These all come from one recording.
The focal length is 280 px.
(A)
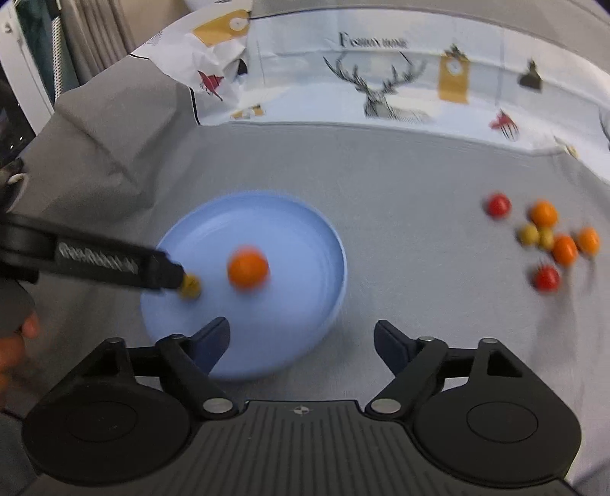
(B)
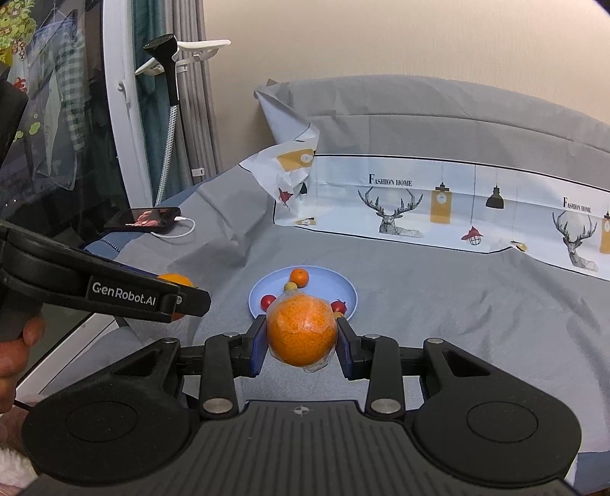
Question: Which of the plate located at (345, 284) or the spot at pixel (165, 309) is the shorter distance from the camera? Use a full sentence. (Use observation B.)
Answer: Between the plate located at (345, 284) and the spot at pixel (165, 309), the one closer to the camera is the spot at pixel (165, 309).

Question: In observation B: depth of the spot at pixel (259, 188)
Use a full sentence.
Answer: From the look of it, the spot at pixel (259, 188) is 69.8 cm from the camera.

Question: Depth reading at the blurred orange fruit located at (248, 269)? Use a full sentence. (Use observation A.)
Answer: The blurred orange fruit located at (248, 269) appears at a camera distance of 24.3 cm.

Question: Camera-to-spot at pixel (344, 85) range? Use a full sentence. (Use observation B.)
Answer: The distance from the camera to the spot at pixel (344, 85) comes out to 73.8 cm.

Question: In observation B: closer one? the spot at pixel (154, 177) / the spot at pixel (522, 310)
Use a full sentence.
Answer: Comparing the spot at pixel (154, 177) with the spot at pixel (522, 310), the nearer to the camera is the spot at pixel (522, 310).

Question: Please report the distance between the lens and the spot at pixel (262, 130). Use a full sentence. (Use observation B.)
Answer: The depth of the spot at pixel (262, 130) is 106.9 cm.

